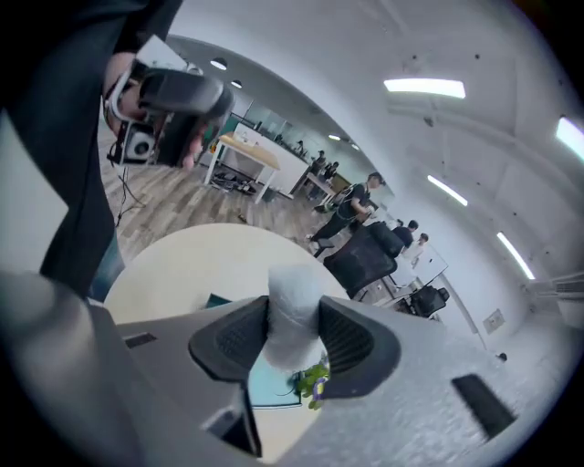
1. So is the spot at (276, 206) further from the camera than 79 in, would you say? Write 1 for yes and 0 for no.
1
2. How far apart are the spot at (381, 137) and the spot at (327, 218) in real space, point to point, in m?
Around 3.044 m
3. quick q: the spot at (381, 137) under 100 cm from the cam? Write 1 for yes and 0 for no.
0
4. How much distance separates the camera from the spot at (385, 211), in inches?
Around 187.7 in
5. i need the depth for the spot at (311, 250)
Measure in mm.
Around 2481 mm
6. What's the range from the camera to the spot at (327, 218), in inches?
Around 181.2 in
